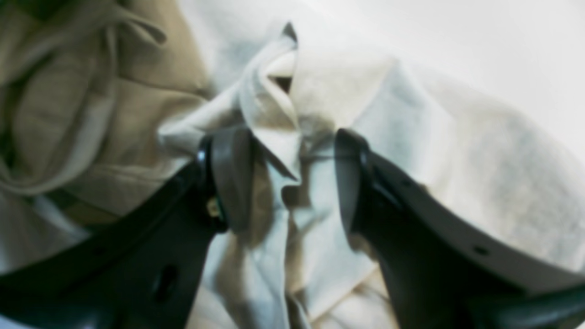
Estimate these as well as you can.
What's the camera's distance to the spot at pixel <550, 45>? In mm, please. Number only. 136
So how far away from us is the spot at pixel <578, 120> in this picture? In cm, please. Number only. 13.6
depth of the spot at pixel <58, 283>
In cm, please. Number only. 4.4
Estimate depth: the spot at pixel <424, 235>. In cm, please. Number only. 6.2
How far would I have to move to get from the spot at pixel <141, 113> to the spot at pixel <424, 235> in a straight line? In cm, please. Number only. 12.1
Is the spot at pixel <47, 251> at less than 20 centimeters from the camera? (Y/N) Y
